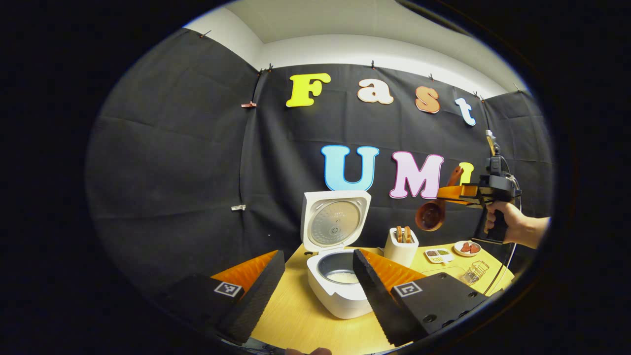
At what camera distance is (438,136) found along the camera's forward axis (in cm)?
73.9

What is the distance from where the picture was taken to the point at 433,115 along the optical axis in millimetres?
736

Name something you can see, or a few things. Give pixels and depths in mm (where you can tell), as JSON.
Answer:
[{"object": "white rice cooker", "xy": [340, 296], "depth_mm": 252}, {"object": "wire rack", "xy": [473, 271]}, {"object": "wooden spoon", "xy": [428, 216]}, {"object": "white toaster", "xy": [400, 246], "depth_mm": 513}]

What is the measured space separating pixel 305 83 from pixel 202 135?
2.418 ft

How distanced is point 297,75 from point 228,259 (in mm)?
1425

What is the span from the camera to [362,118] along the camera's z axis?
82.5 cm

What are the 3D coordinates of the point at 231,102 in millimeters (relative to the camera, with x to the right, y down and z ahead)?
(-499, -527, 740)

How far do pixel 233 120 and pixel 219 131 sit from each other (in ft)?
0.466

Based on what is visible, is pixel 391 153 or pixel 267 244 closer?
pixel 391 153

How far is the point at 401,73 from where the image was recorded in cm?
75.0

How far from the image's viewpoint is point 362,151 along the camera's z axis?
82.9 cm

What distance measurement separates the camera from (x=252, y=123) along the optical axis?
904 mm

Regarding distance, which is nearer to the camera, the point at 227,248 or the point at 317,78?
the point at 227,248

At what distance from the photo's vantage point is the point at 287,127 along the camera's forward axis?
0.892 metres

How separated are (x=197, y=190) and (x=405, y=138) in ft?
3.748

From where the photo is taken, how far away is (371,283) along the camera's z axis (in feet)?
0.263

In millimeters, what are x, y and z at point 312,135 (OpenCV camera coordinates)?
(-15, -288, 872)
